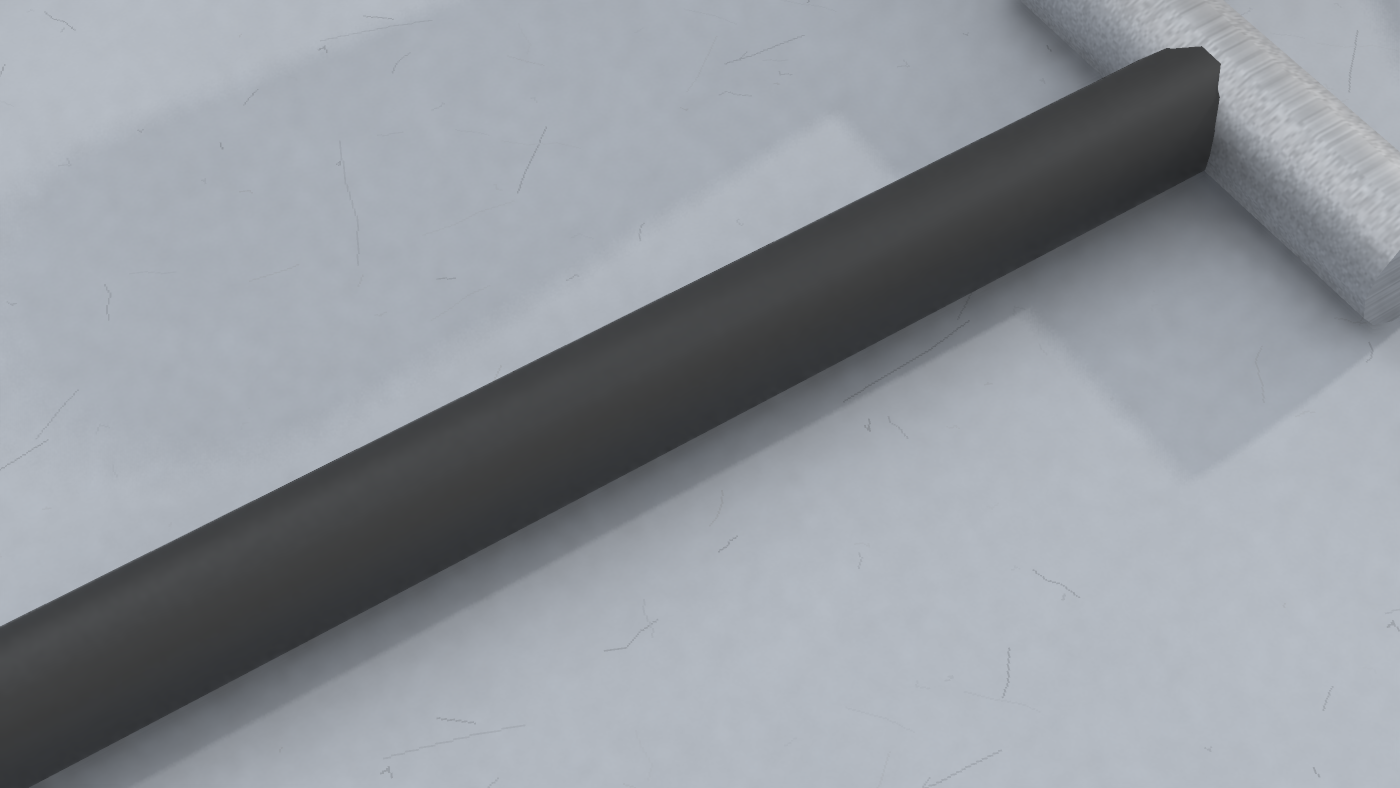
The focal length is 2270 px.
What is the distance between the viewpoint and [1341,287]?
415 millimetres

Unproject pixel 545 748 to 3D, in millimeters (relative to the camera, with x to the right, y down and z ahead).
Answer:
(-25, 58, 369)

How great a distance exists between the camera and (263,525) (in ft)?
1.197

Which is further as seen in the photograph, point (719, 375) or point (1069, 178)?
point (1069, 178)

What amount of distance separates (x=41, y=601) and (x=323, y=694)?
0.053 metres

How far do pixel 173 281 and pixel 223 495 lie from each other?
0.171ft

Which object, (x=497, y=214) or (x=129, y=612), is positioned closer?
(x=129, y=612)

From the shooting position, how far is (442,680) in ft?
1.235

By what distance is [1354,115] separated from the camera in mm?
422

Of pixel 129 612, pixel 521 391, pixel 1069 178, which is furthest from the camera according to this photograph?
pixel 1069 178

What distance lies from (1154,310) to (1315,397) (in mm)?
34

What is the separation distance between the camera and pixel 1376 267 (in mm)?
405

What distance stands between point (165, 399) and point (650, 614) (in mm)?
100

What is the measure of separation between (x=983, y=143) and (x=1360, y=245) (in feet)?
0.230

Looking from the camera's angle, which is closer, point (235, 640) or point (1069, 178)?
point (235, 640)

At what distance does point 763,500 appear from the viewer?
39.9 centimetres

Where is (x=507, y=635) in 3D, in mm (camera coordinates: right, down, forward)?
(-32, 41, 382)

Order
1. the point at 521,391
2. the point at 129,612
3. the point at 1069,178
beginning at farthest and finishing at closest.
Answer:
the point at 1069,178 → the point at 521,391 → the point at 129,612

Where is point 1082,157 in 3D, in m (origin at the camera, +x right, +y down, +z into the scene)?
(0.070, -0.043, 0.417)

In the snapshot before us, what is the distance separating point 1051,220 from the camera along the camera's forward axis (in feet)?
1.363

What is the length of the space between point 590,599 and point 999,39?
6.26 inches

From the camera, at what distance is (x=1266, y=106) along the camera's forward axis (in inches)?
16.62

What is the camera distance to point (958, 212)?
0.408 metres
